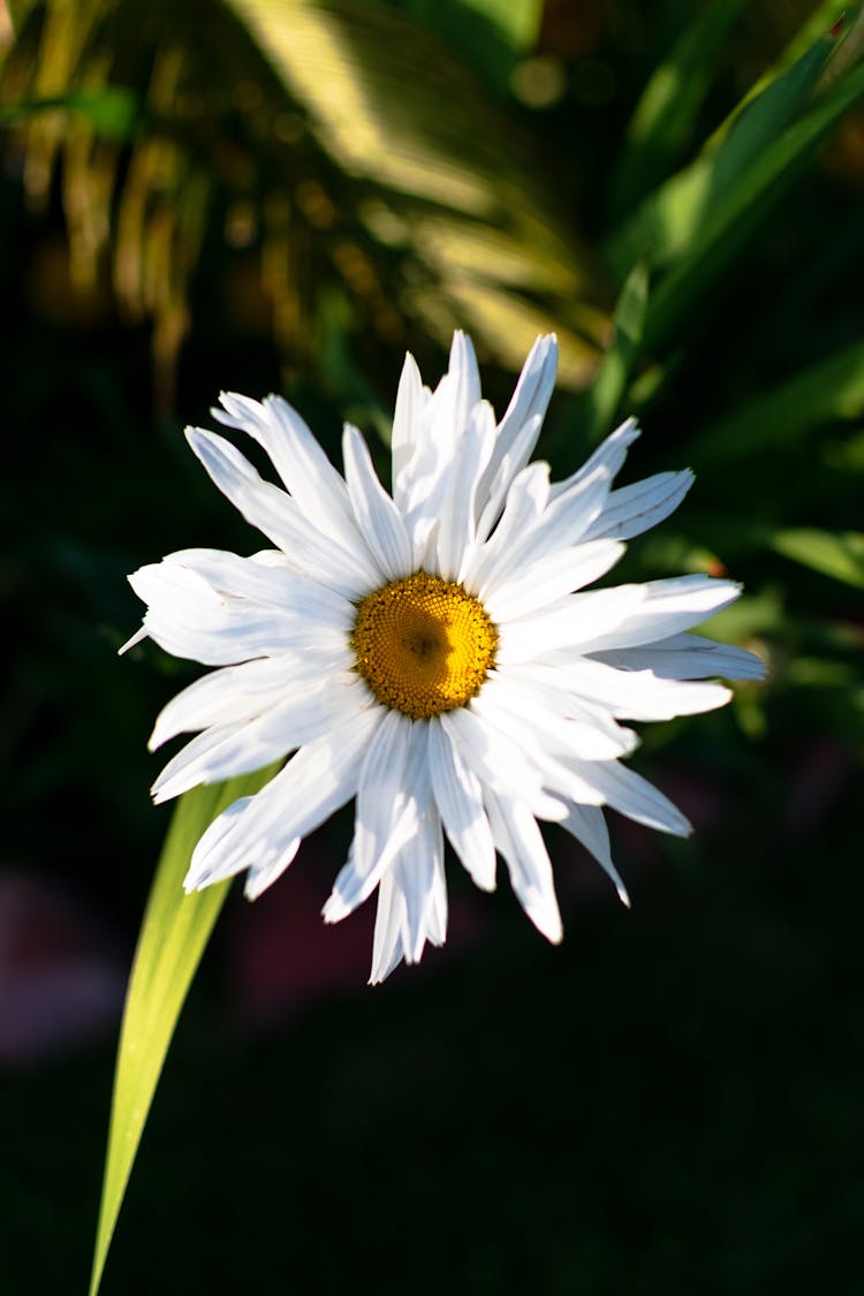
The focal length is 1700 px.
Give me the range from the camera to the white petal at [624, 688].
The white petal at [624, 688] has a depth from the camera of 24.3 cm.
Compute the depth of point [358, 757] in camera coordinates.
The camera sees point [358, 757] at a depth of 25.6 cm.
How far from the white daisy flower at [427, 650] is point [358, 757]?
In the real scene, point [358, 757] and the white daisy flower at [427, 650] are separated by 2.0 cm, point to point.
What's the straight distance from the white petal at [624, 688] over to the flower disc florets at [424, 644]?
In the real scene, the white petal at [624, 688] and the flower disc florets at [424, 644] are separated by 3.5 cm, point to point.
At what distance from the camera does point [279, 713] appear?
Point [279, 713] appears at a camera distance of 24.7 cm.
Depth reading at the white daisy flower?
The estimated depth of the white daisy flower from the camera is 26.1 cm.
what is distance between point [279, 713] and point [273, 828]
The Euclidean distance from point [279, 713] to point [273, 828] measures 1.7 cm.
Need depth of the flower disc florets from the camera.
The camera's distance to the flower disc florets comes out to 26.2 cm.
